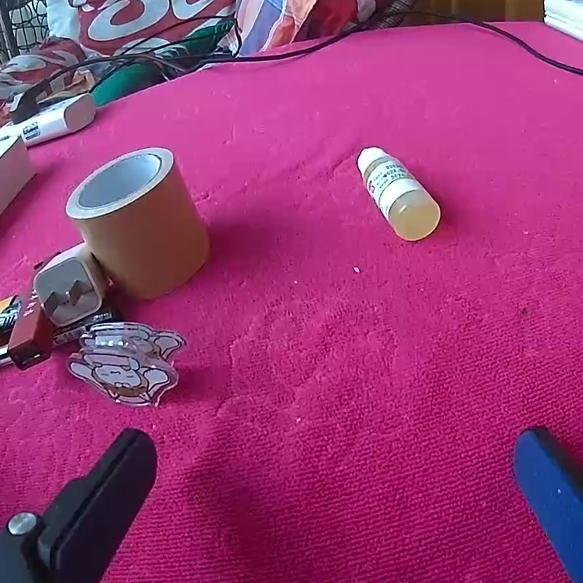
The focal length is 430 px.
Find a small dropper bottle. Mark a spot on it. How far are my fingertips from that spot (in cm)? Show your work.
Where the fingertips would meet: at (337, 421), depth ≈ 12.9 cm
Small dropper bottle: at (398, 194), depth ≈ 16.4 cm
Forward = object depth - fingertip depth = 16.4 - 12.9 = 3.5 cm
Right of the fingertips ≈ 2.4 cm
Down from the fingertips ≈ -8.0 cm
Distance = √(forward² + right² + down²) = √(3.5² + 2.4² + (-8.0)²) = 9.1 cm
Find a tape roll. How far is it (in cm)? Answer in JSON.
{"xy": [131, 210], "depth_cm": 14.3}
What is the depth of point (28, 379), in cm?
15.5
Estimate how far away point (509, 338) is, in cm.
13.6
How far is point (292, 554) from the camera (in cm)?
10.3
